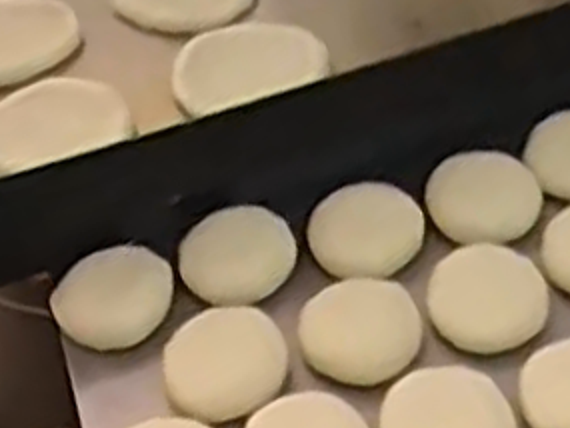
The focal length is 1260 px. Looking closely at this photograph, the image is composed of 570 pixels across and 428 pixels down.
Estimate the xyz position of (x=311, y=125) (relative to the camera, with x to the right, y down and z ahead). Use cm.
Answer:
(1.6, -5.4, 76.3)

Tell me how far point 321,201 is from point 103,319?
153mm

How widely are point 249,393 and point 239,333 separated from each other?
3.4 centimetres

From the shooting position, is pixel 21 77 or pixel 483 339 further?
pixel 21 77

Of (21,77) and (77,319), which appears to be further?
(21,77)

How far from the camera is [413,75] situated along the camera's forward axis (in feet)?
2.51

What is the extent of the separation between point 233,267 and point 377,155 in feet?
0.39

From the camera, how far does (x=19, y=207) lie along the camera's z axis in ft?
2.38

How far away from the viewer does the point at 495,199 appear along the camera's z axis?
2.527 ft

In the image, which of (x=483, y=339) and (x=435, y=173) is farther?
(x=435, y=173)

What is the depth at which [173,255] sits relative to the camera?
0.76m

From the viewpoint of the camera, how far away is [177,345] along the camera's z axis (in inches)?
28.10

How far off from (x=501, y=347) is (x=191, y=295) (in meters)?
0.18

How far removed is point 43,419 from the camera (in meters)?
1.70

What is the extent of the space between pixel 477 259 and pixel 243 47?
219 mm

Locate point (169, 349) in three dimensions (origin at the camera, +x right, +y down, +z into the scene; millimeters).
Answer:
(-65, 76, 714)

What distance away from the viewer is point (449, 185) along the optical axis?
774 mm

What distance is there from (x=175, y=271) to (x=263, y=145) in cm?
9.3

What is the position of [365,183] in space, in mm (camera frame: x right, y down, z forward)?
(49, -19, 777)

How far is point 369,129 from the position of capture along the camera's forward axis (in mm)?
782

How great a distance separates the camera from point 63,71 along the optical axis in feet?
2.83
